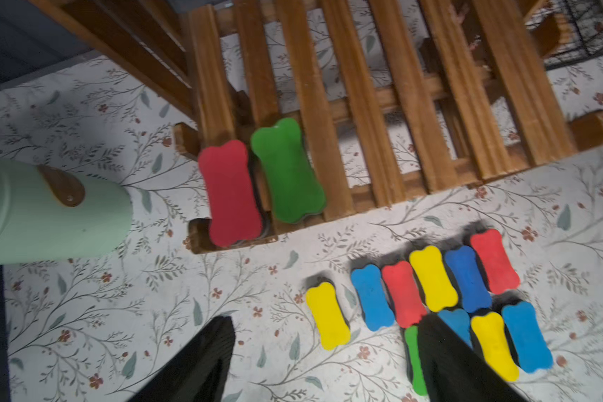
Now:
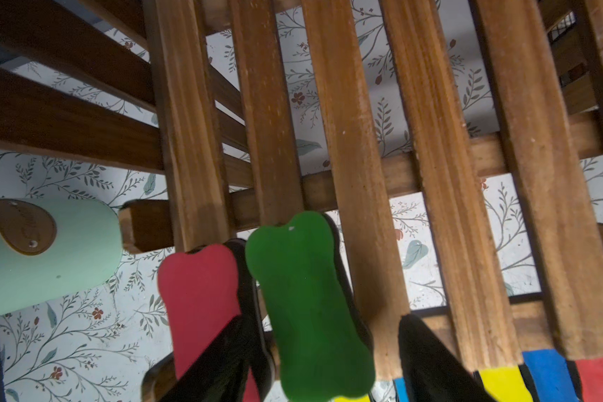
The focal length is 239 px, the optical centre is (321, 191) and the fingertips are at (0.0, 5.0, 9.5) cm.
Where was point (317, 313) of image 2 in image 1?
[292, 169]
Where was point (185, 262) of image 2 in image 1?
[216, 151]
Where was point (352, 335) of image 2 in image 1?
[312, 178]
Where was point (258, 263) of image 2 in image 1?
[258, 146]
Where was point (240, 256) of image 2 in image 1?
[248, 145]
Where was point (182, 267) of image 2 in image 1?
[214, 154]
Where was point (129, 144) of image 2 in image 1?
[170, 99]
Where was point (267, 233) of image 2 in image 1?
[263, 130]
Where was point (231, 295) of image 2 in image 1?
[244, 166]
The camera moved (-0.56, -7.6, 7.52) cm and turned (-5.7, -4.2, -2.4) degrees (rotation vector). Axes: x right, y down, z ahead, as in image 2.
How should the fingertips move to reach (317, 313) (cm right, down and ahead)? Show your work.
In image 1: (292, 169)
Lens distortion: small
Without the rotation = (292, 169) rotated by (5.7, 4.2, 2.4) degrees = (311, 144)
Parallax in y = 144 - 313 = -169 px
Pixels from centre = 144 - 191 = -47 px
Depth = (focal length × move down - pixels from centre × move ahead) / parallax = (239 × (-7.6) - (-47) × 7.52) / (-169) = (-1816.4 - (-353.44)) / (-169) = -1462.96 / (-169) = 8.7 cm
Right of the camera ≈ -0.1 cm
Down from the camera ≈ 4.1 cm
From the fingertips = (right, down, depth) - fingertips = (-0.1, 4.1, 8.7) - (0.0, 5.0, 9.5) = (-0.1, -0.9, -0.8) cm
Between the fingers? maybe
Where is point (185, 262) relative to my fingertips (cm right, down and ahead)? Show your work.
In image 1: (216, 151)
Lens distortion: small
Without the rotation = (216, 151) rotated by (5.7, 4.2, 2.4) degrees = (236, 124)
Parallax in y = 124 - 262 = -138 px
Pixels from centre = 124 - 191 = -67 px
Depth = (focal length × move down - pixels from centre × move ahead) / parallax = (239 × (-7.6) - (-67) × 7.52) / (-138) = (-1816.4 - (-503.84)) / (-138) = -1312.56 / (-138) = 9.5 cm
Right of the camera ≈ -5.5 cm
Down from the camera ≈ 2.7 cm
From the fingertips = (right, down, depth) - fingertips = (-5.5, 2.7, 9.5) - (0.0, 5.0, 9.5) = (-5.5, -2.3, 0.0) cm
Between the fingers? no
